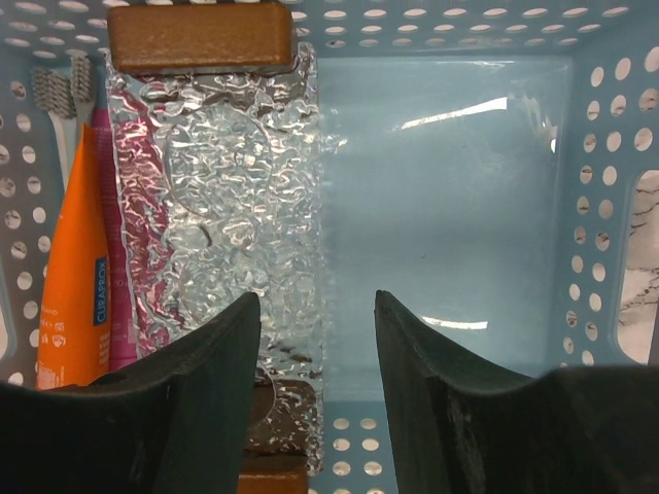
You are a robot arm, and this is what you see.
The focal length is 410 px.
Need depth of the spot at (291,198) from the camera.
Somewhere near 151 millimeters.
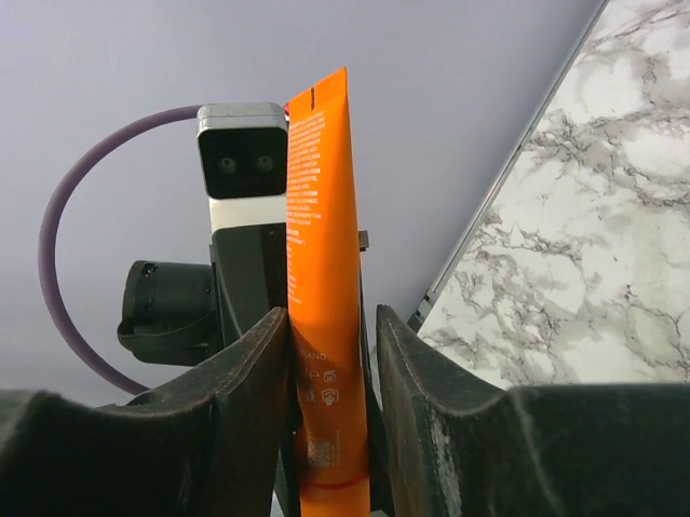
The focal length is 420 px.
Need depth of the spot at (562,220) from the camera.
Somewhere near 480 millimeters.
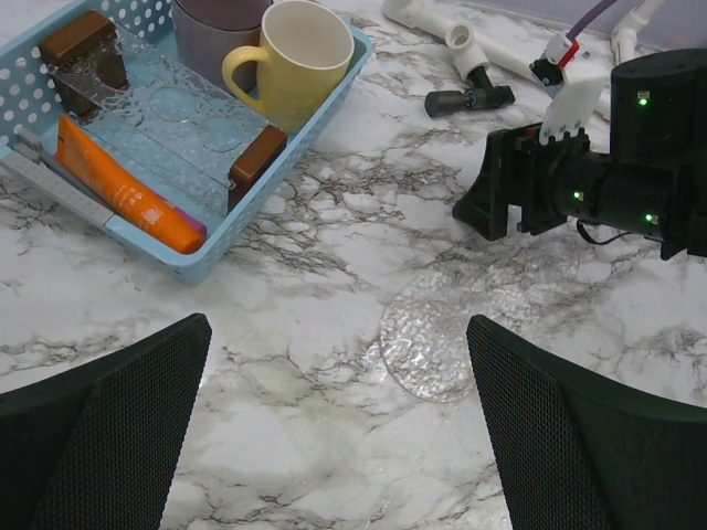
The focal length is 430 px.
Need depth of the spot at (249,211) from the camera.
Somewhere near 369 millimeters.
